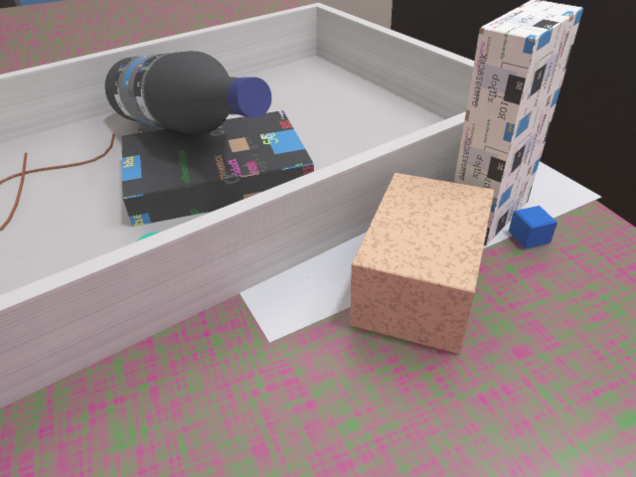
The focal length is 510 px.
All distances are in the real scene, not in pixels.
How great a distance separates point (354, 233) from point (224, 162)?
0.483ft

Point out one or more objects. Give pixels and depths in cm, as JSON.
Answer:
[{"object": "bottle", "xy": [183, 91], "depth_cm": 44.4}, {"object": "book", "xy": [208, 166], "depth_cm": 49.2}, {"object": "box", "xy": [420, 261], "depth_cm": 33.9}]

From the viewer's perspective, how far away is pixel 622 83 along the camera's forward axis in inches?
32.36

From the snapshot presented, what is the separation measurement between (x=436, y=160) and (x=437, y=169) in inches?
0.44

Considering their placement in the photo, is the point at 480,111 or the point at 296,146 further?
the point at 296,146

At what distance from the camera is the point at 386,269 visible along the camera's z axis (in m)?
0.334

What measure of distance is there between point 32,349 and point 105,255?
0.073m

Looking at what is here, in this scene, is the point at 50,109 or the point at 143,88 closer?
the point at 143,88

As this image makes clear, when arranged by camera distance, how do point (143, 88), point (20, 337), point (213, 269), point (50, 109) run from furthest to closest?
point (50, 109)
point (143, 88)
point (213, 269)
point (20, 337)

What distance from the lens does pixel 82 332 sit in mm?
341

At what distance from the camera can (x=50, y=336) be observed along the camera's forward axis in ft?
1.075

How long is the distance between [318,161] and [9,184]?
1.069 ft

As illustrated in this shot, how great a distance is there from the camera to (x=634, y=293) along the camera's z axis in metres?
0.397

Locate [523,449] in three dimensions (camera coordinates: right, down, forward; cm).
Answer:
(12.1, 12.5, 30.3)

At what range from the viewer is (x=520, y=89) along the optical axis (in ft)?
1.164

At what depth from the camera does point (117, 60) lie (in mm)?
635

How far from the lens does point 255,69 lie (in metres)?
0.752

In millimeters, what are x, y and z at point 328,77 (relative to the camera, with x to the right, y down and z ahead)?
(15, -231, 734)
